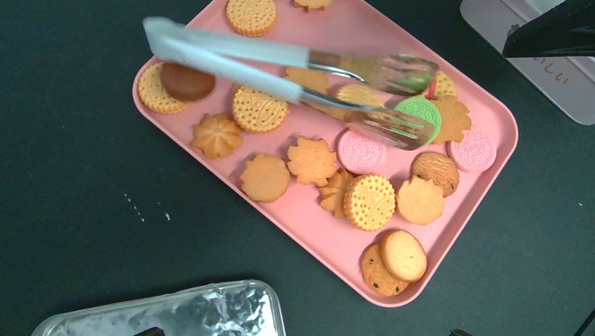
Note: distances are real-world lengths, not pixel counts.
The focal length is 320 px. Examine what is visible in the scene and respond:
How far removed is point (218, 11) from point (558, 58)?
317 mm

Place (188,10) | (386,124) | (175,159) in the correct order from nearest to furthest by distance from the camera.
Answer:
(386,124), (175,159), (188,10)

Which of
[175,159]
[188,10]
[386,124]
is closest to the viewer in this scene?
[386,124]

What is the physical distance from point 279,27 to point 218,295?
0.249 metres

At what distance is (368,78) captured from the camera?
27.5 cm

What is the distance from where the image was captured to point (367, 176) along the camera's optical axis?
262 millimetres

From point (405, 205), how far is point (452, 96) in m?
0.118

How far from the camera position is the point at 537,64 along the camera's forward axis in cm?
29.9

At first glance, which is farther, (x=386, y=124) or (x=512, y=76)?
(x=512, y=76)

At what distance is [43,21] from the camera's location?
0.307 metres

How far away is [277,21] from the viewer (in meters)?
0.314

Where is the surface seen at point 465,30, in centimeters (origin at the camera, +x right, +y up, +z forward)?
(17.3, 14.2, 32.5)

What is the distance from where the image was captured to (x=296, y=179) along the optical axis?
281 mm

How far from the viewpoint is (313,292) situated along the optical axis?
0.266 meters

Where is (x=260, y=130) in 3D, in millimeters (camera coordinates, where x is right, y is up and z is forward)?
(-31, 32, 274)

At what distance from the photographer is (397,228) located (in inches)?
10.93

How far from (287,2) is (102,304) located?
1.031 feet

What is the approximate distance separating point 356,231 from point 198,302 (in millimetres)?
140

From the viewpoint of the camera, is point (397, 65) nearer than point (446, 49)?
Yes

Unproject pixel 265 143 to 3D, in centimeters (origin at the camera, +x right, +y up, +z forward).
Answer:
(-2.8, 2.2, 28.8)

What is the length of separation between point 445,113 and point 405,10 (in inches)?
4.96

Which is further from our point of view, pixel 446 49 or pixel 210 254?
pixel 446 49

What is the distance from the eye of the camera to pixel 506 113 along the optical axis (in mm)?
293
